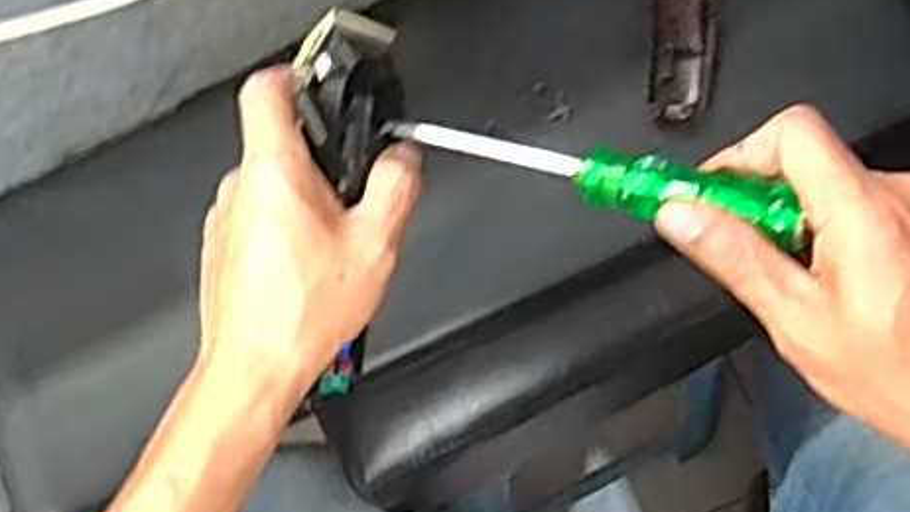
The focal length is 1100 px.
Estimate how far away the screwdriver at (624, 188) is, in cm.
44.5
